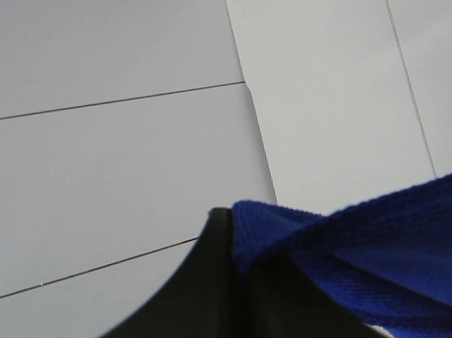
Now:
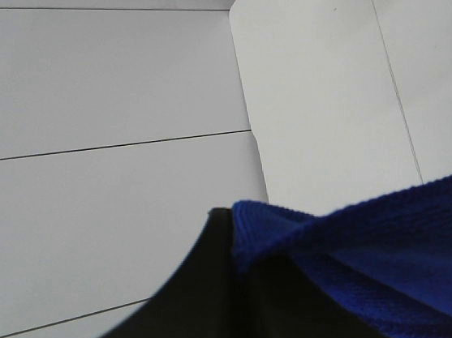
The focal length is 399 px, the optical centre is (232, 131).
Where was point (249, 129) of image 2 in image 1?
[243, 81]
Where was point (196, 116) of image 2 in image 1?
[188, 69]
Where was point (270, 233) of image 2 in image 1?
on the gripper
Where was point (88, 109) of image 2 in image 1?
[74, 65]
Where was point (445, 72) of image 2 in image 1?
[447, 5]
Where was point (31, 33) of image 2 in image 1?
out of view
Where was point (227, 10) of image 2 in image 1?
out of view
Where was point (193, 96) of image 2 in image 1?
[183, 49]
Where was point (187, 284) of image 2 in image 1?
on the gripper
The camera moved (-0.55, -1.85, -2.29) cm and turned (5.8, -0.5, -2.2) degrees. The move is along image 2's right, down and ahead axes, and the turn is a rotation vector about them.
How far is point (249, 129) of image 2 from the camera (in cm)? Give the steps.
Same point in image 1: (243, 81)
Lens distortion: small
Without the rotation = (243, 81) rotated by (-5.8, 0.5, 2.2) degrees = (248, 122)
Shift in y = 122 - 129 = -7 px, too small to triangulate
Depth ~ 115.9 cm
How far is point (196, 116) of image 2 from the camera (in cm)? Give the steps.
Same point in image 1: (188, 69)
Lens distortion: small
Without the rotation = (188, 69) rotated by (-5.8, 0.5, 2.2) degrees = (194, 108)
Shift in y = 108 - 116 = -8 px, too small to triangulate
Depth ~ 110.9 cm
